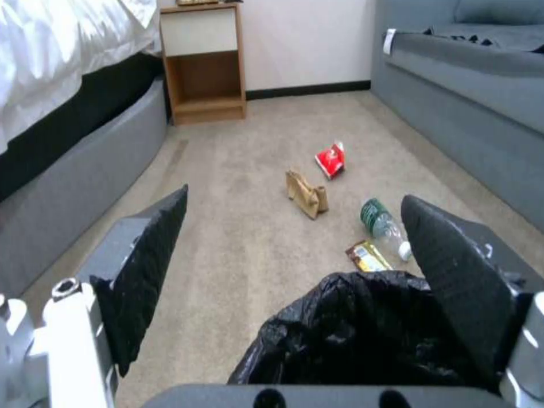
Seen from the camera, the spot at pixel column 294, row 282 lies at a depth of 64.7cm.
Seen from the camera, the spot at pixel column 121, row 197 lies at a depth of 97.8cm.
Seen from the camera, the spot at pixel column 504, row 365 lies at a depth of 8.1cm.
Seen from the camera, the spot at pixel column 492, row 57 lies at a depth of 81.4cm.
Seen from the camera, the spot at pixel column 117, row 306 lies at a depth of 8.8cm.
